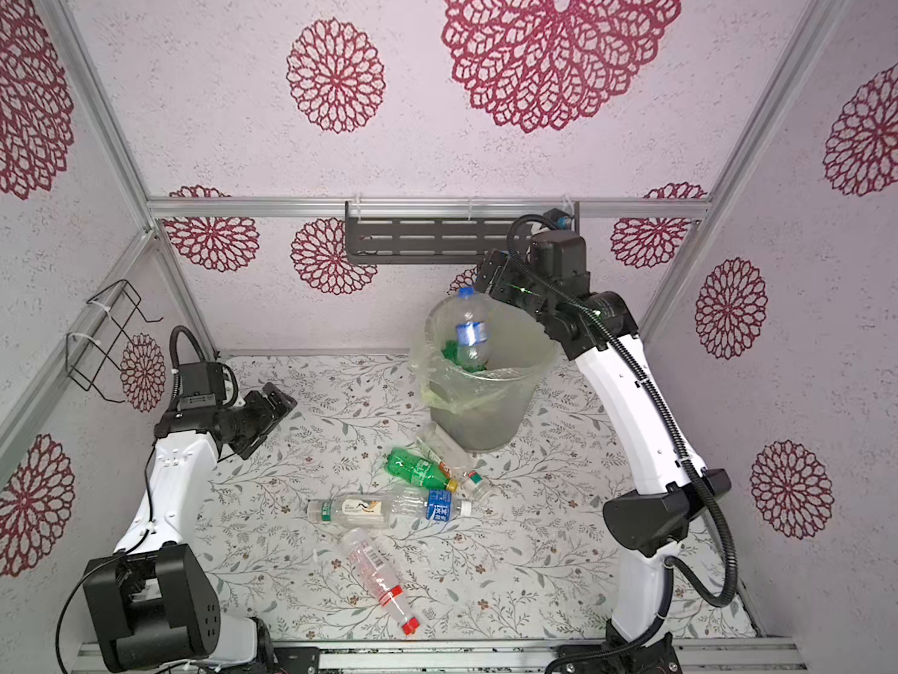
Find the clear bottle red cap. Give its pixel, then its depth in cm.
(379, 575), 80.8 cm
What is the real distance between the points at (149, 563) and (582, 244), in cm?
58.6
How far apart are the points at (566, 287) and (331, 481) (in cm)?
64.9
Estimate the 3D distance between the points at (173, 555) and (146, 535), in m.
0.044
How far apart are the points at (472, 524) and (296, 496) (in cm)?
37.8
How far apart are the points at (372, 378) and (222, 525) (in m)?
0.498
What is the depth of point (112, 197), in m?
0.865
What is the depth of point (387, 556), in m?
0.880
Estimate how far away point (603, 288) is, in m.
1.139
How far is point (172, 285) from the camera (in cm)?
107.2
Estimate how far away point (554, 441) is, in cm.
106.1
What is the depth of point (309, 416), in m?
1.101
